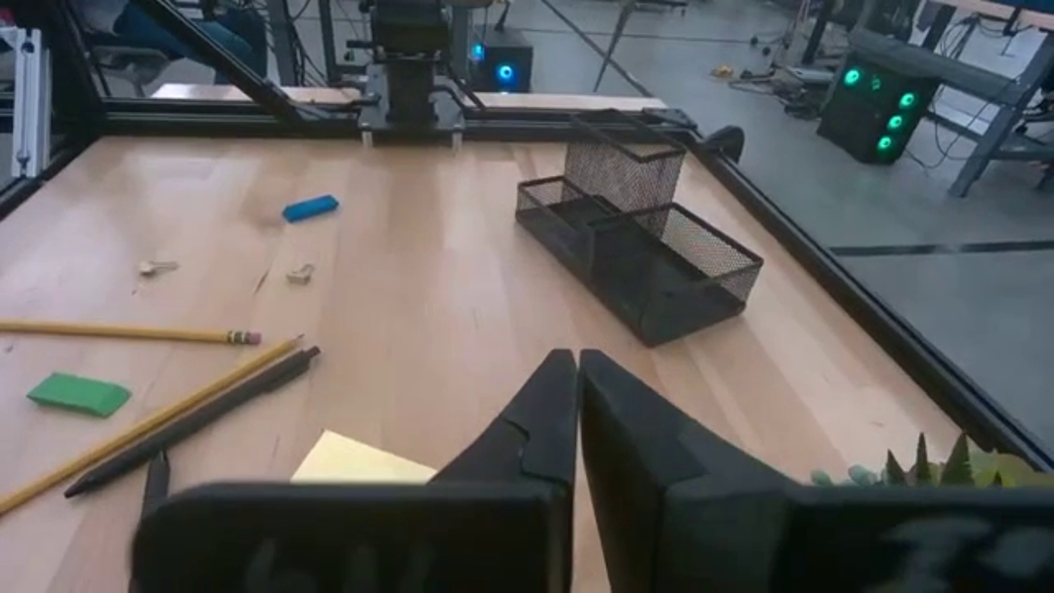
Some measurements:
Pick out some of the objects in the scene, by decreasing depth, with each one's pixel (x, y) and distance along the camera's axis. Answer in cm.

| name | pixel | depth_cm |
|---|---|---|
| black computer tower | [873, 111] | 300.7 |
| black computer tower | [501, 60] | 257.8 |
| blue eraser | [298, 211] | 49.5 |
| black mesh desk organizer | [613, 219] | 44.9 |
| yellow pencil | [69, 328] | 35.6 |
| green eraser | [79, 394] | 31.3 |
| yellow pencil | [88, 460] | 28.3 |
| yellow sticky note | [335, 458] | 28.1 |

